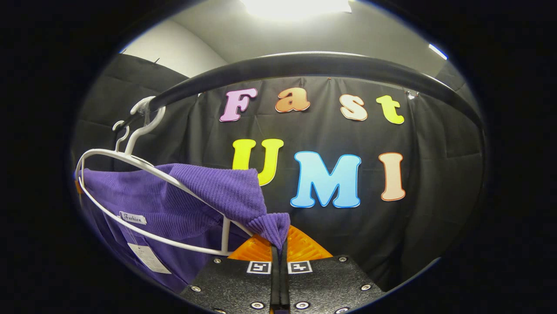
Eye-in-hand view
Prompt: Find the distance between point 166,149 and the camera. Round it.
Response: About 84 cm

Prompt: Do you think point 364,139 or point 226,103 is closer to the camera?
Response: Point 364,139

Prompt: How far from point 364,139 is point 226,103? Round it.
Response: About 111 cm

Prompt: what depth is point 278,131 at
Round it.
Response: About 94 cm

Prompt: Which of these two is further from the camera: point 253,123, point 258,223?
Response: Point 253,123

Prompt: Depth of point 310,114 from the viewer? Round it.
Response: About 91 cm

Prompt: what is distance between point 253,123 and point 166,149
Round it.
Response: About 75 cm

